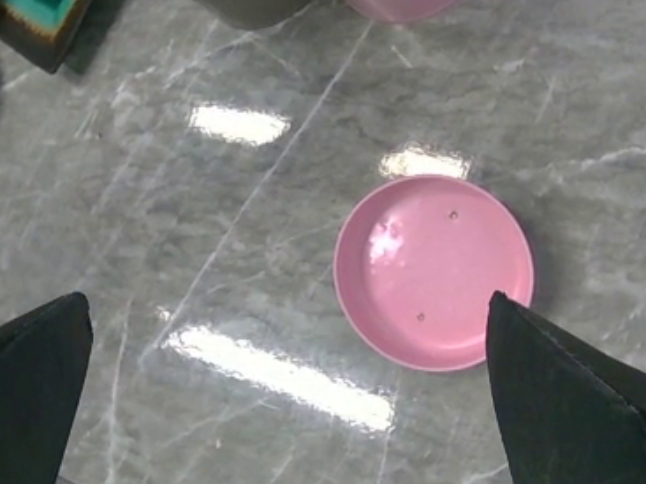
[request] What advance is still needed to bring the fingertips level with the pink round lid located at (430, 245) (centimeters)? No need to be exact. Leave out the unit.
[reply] 17
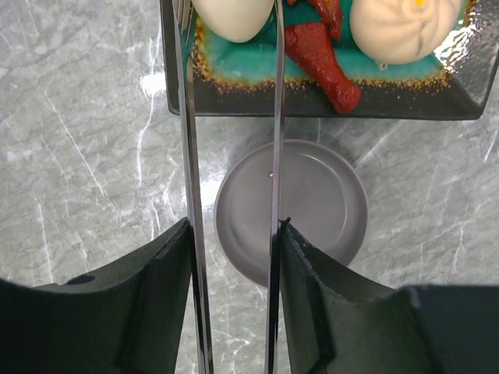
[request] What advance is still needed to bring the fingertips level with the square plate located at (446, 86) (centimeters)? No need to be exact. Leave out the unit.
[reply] 10
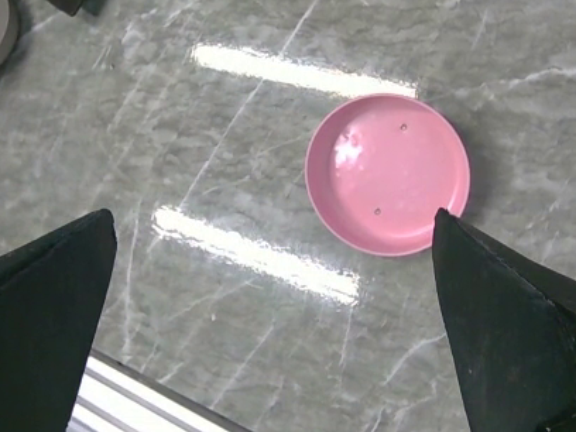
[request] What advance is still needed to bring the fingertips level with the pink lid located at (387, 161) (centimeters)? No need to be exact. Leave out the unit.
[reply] 17
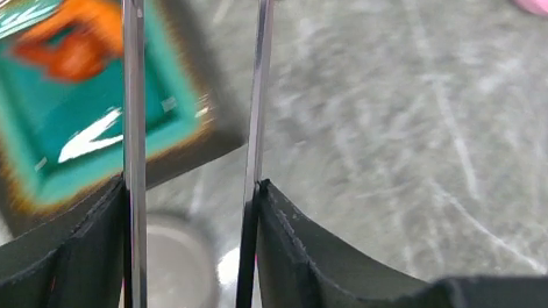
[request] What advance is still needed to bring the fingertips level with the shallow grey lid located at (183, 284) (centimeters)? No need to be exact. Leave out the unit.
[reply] 6
